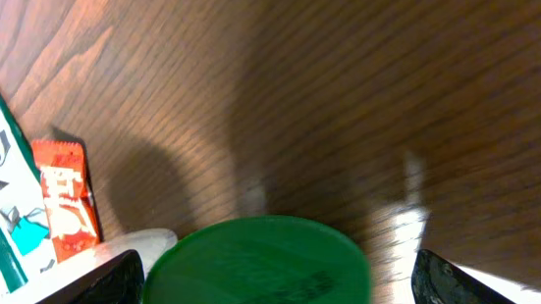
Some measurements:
Would the red sachet at pixel (x=59, y=155) survive a crop that discards everything to the right of the gripper?
Answer: Yes.
Cutting away the image from the bottom up, is the teal packet at pixel (x=5, y=209) gone before the red sachet at pixel (x=59, y=155)?
Answer: Yes.
